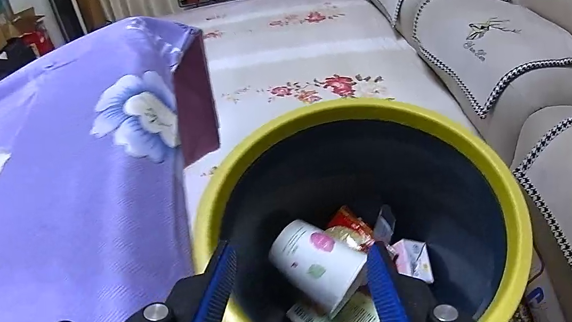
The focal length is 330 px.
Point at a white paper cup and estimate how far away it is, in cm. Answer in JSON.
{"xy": [322, 266], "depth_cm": 27.6}
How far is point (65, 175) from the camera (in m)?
0.197
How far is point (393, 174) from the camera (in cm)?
31.0
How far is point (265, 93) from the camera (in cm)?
116.3
